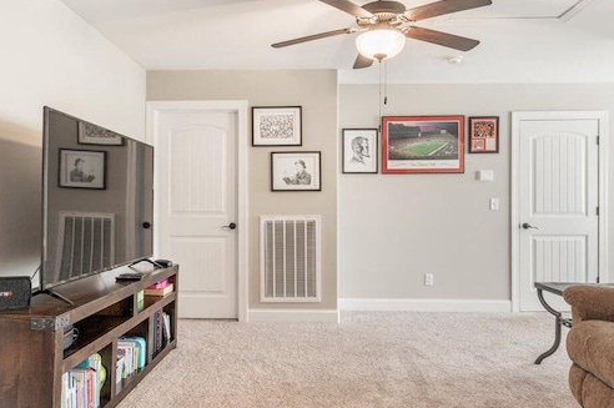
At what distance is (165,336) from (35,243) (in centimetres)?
109

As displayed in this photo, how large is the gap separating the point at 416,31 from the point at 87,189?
1.96 meters

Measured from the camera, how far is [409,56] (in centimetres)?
374

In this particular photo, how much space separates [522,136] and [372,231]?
5.83 ft

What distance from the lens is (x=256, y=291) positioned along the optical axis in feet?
13.4

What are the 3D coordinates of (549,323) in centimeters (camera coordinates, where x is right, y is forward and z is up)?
(220, 384, -108)

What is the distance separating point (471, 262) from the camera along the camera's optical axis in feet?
14.4

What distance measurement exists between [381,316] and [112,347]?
2.58 metres

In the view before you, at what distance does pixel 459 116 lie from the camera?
4415 mm

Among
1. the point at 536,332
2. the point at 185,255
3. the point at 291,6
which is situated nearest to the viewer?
the point at 291,6

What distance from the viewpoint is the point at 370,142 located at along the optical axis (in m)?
4.51

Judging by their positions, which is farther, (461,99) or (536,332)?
(461,99)

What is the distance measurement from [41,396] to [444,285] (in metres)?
3.59

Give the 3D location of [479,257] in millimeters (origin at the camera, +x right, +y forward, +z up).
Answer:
(1755, 4370, -544)

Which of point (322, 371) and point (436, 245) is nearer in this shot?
point (322, 371)

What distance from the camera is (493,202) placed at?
437 centimetres

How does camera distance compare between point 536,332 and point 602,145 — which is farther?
point 602,145

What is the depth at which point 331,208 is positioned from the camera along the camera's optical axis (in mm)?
4053

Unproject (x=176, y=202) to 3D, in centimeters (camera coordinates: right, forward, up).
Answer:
(-121, 423, 1)

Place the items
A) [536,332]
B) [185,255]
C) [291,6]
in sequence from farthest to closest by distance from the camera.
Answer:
[185,255] > [536,332] > [291,6]

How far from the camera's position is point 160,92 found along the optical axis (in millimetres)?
4199

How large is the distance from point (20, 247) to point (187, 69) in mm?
2357

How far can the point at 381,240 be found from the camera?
4.49 m
